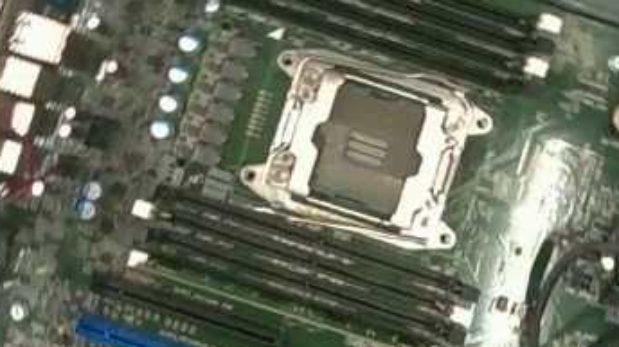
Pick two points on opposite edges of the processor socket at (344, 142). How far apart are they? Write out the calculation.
Actual size ≈ 8.5 cm
Edge pixels: (280, 122), (453, 177)
Size in the image = √((453 - 280)² + (177 - 122)²) = 182 px
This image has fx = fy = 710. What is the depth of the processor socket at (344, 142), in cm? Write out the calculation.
Distance from the camera = focal length · actual size / size in the image = 710 · 8.5 / 182 = 33.2 cm
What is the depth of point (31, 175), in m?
0.330
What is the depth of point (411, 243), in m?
0.331
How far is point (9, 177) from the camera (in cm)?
32.5
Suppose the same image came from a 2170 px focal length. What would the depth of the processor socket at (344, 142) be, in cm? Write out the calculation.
Distance from the camera = focal length · actual size / size in the image = 2170 · 8.5 / 182 = 101.3 cm
